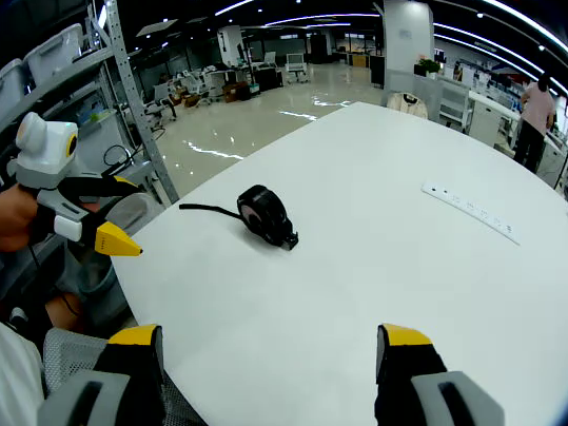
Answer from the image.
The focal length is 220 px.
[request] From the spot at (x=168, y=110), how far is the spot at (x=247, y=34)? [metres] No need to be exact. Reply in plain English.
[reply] It comes to 3.24m.
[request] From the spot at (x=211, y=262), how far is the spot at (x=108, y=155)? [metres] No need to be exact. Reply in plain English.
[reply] It comes to 0.90m.
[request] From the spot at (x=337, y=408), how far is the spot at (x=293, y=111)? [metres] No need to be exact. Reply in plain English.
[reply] It comes to 3.75m.
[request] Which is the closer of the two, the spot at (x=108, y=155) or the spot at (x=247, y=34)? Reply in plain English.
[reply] The spot at (x=108, y=155) is nearer the lens.
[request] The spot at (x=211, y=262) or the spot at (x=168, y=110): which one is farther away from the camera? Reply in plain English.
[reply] The spot at (x=168, y=110) is further away.
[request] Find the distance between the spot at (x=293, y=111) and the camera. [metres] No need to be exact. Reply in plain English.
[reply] I'd say 3.41m.
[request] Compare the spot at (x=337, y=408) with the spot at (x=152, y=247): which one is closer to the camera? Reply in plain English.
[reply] I'd say the spot at (x=337, y=408).
